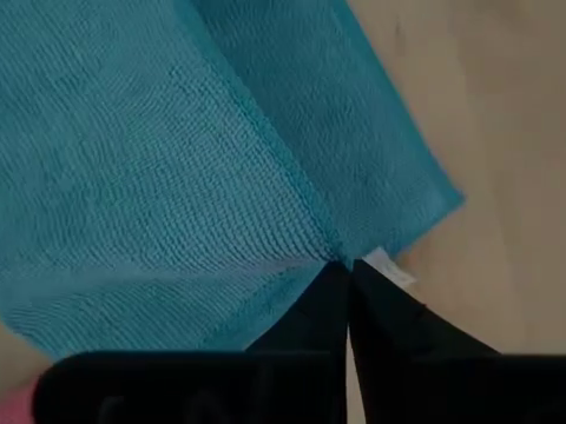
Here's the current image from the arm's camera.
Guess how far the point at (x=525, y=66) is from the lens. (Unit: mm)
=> 129 mm
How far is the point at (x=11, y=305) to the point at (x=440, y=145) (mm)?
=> 166 mm
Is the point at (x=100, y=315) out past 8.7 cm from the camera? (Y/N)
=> Y
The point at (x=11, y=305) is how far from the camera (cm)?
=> 14.6 cm
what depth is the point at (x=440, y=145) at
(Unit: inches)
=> 5.3 in
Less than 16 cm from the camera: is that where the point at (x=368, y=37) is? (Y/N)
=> Y
